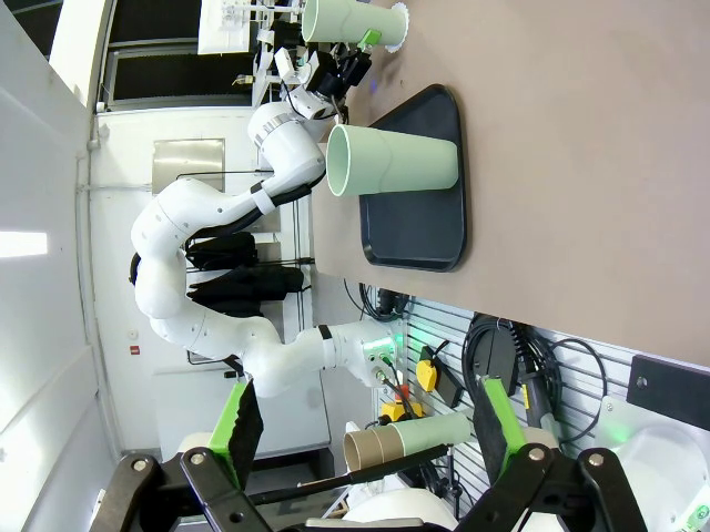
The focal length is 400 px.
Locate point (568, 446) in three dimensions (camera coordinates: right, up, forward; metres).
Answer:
(0.317, -0.254, 0.508)

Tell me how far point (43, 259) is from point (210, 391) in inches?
88.94

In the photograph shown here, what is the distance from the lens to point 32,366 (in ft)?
7.05

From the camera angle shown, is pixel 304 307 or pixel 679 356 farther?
pixel 304 307

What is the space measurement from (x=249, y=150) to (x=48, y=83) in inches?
87.11

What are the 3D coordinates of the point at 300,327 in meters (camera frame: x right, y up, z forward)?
(-0.632, -0.555, 4.355)

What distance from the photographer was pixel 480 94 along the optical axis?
43.9cm

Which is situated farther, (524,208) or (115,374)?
(115,374)

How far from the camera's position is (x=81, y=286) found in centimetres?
331.5

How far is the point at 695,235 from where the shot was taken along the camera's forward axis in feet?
0.73

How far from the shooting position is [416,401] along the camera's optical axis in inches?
37.18

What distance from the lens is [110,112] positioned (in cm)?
344.0

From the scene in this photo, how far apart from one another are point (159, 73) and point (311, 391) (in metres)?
4.10

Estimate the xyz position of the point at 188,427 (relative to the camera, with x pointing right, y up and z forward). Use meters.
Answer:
(-1.887, -1.672, 3.981)

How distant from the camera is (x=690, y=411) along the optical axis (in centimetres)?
31.1

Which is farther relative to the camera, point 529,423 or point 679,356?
point 529,423

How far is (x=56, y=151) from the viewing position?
2.61 m

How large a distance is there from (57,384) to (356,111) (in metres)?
3.12

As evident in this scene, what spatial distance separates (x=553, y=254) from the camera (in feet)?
1.21

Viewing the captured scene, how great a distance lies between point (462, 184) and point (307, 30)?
1.237 feet

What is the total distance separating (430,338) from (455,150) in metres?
0.49

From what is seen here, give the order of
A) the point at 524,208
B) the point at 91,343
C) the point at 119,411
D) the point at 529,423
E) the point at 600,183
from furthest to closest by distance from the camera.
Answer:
the point at 119,411, the point at 91,343, the point at 529,423, the point at 524,208, the point at 600,183

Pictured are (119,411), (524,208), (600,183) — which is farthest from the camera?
(119,411)
